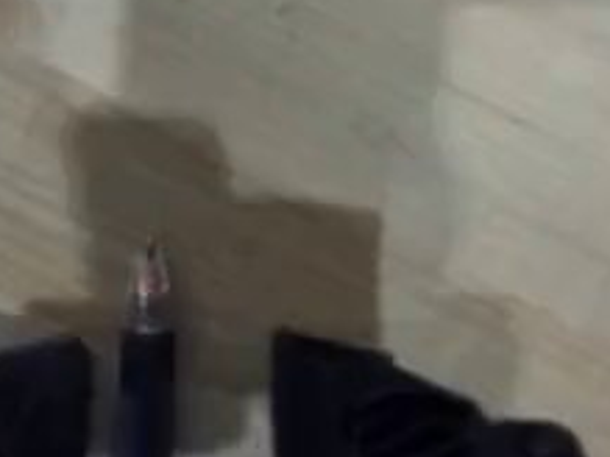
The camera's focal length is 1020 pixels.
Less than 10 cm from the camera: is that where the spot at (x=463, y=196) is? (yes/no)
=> No.
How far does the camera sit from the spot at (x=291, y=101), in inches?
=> The spot at (x=291, y=101) sits about 7.6 in away.
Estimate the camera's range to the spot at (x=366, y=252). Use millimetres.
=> Estimated at 204 mm.
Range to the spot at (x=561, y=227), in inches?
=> 8.2 in from the camera.
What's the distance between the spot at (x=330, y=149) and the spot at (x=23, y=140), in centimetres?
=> Roughly 5.8 cm.
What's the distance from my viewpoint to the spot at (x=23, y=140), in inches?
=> 7.4 in from the camera.
